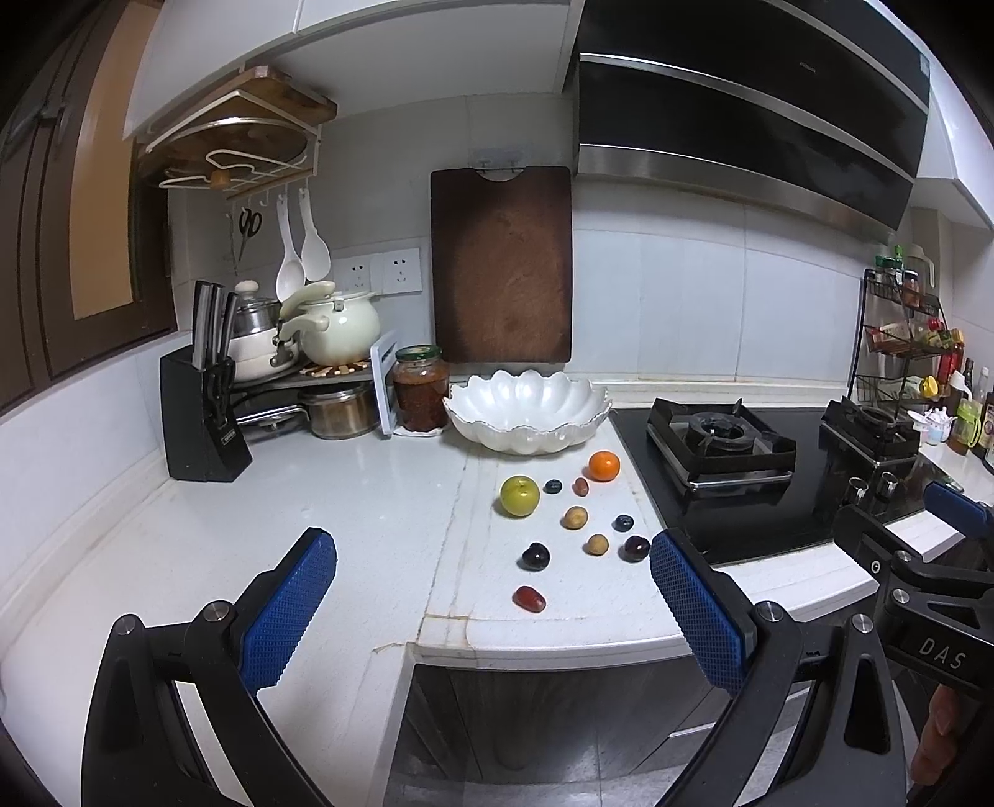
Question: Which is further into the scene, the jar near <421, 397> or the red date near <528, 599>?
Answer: the jar

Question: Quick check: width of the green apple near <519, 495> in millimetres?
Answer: 48 mm

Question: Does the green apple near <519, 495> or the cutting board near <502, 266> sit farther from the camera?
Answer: the cutting board

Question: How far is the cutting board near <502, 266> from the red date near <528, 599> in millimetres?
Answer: 582 mm

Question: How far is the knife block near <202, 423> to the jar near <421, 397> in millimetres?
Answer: 386 mm

